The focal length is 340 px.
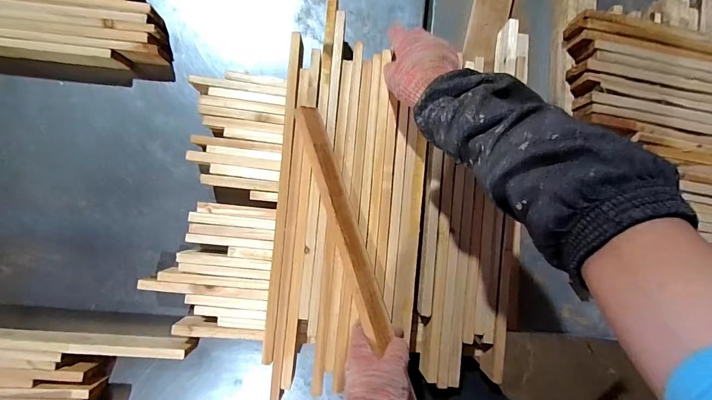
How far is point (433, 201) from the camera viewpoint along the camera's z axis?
51.3cm

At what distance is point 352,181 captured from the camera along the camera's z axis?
506 millimetres

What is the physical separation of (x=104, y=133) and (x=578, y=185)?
700 mm

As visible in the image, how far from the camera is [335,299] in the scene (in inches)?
19.59

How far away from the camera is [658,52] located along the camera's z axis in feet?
1.852

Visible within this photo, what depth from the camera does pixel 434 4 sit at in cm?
64.0

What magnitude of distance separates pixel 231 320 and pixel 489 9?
0.709m

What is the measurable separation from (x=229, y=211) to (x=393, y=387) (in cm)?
35.6

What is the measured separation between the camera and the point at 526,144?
28.4 centimetres

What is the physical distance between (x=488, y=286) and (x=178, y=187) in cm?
53.6

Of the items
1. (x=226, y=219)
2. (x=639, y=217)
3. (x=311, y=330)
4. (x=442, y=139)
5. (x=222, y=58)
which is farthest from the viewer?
(x=222, y=58)

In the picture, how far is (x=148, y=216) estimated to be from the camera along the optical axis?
1.912 feet

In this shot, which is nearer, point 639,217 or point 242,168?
point 639,217

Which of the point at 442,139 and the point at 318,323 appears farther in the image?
the point at 318,323

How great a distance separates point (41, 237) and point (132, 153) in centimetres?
20.0

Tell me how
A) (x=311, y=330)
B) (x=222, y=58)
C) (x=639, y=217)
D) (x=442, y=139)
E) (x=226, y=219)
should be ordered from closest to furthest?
(x=639, y=217) < (x=442, y=139) < (x=311, y=330) < (x=226, y=219) < (x=222, y=58)

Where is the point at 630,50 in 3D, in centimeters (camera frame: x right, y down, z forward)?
(45.6, -24.9, 56.1)

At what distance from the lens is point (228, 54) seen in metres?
0.610

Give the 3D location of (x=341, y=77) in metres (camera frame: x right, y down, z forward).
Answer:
(-0.022, -0.188, 0.517)

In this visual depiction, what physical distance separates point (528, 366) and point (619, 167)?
129.5 cm

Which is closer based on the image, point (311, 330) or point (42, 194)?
point (311, 330)

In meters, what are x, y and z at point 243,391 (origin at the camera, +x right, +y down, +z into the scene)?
(-0.190, 0.324, 0.572)

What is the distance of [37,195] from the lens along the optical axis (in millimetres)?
577
